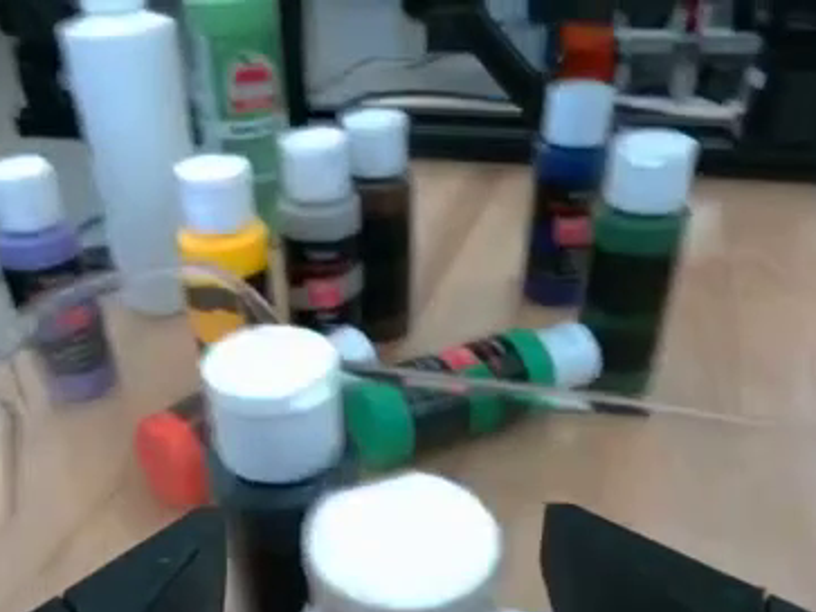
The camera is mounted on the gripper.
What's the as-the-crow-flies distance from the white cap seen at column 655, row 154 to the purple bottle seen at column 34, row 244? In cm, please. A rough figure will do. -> Approximately 23 centimetres.
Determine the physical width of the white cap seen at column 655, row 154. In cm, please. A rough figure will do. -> It measures about 3 centimetres.
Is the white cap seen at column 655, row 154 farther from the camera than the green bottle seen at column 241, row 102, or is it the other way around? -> The green bottle is further.
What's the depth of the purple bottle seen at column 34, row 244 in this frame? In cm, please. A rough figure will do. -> Maybe 28 centimetres.
